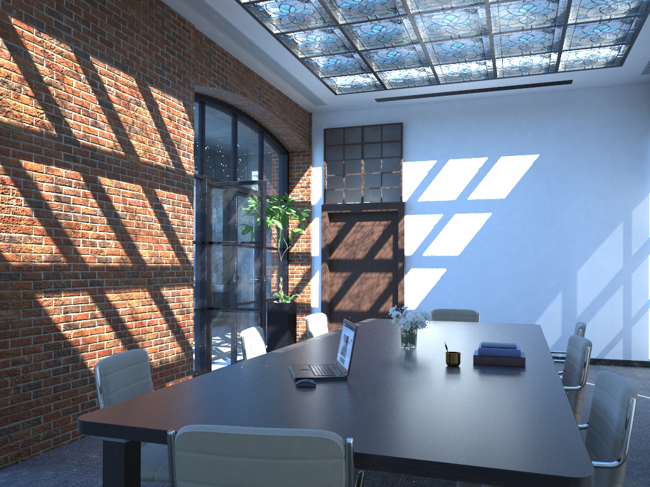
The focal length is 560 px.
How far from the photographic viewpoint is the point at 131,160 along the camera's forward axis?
5088mm

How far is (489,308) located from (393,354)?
5.24 m

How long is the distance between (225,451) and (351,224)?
787 cm

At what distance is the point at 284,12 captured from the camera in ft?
19.1

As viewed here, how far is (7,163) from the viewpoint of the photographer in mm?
3859

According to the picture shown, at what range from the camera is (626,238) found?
7.97 meters

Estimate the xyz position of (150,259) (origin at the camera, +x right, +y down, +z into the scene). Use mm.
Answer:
(-1665, -60, 5356)

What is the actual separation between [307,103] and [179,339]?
4738 millimetres

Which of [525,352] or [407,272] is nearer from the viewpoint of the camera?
[525,352]

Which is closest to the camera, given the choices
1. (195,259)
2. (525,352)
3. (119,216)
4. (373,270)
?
(525,352)

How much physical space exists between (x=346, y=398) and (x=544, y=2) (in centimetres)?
490

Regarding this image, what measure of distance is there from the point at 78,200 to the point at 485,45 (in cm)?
489

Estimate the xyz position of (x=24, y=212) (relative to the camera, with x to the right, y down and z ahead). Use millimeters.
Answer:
(-2134, -378, 3993)

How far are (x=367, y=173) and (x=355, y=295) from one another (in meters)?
2.01

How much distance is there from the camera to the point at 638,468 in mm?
3894

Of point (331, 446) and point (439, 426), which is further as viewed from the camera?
point (439, 426)

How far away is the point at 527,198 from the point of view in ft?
27.6

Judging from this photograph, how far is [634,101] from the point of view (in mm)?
7942

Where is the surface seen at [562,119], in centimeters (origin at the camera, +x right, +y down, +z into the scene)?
(348, -215, 825)

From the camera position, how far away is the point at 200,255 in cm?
709

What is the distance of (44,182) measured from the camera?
13.7 feet

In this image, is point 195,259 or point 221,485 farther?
point 195,259

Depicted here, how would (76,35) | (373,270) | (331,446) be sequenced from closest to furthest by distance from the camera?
(331,446), (76,35), (373,270)
